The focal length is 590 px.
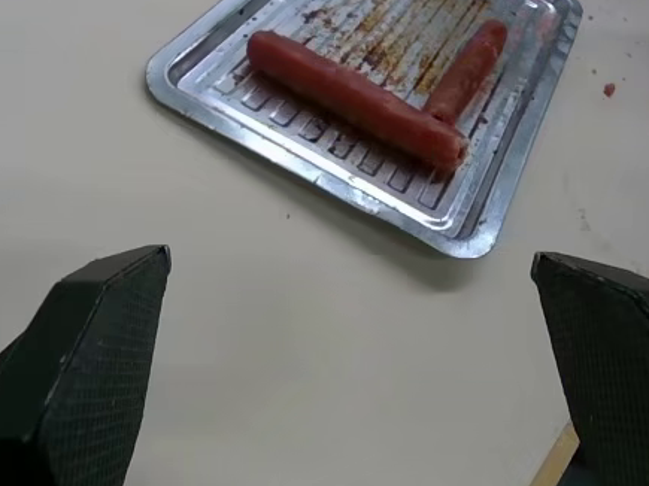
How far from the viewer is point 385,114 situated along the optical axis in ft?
0.721

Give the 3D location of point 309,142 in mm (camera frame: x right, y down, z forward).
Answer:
(-6, -38, 221)

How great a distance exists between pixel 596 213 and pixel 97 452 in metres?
0.223

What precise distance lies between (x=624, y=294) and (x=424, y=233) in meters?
0.129

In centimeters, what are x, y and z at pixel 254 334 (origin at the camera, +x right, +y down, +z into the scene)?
(-2.1, 2.7, 17.2)

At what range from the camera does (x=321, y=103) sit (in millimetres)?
227

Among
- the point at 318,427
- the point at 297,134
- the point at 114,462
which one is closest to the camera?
the point at 114,462

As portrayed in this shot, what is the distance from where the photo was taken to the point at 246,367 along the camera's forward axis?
0.544ft

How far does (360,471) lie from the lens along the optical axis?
162 millimetres

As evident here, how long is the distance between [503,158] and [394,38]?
0.080m

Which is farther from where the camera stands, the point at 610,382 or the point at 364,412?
the point at 364,412

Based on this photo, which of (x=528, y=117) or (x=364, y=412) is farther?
(x=528, y=117)

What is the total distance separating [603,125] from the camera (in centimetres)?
27.8

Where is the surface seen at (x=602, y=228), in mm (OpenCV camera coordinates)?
(111, -6, 238)

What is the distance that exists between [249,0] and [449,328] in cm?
16.0

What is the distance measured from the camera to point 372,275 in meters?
0.197

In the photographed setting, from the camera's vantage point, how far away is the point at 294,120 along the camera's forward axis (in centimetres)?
22.5

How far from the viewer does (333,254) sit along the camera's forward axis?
0.196 meters

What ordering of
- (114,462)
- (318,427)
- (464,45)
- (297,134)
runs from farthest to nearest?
(464,45), (297,134), (318,427), (114,462)

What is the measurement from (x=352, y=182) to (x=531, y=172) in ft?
0.263

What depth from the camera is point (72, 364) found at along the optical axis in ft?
0.206

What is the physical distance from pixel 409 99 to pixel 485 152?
0.039 metres

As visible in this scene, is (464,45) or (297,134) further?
(464,45)
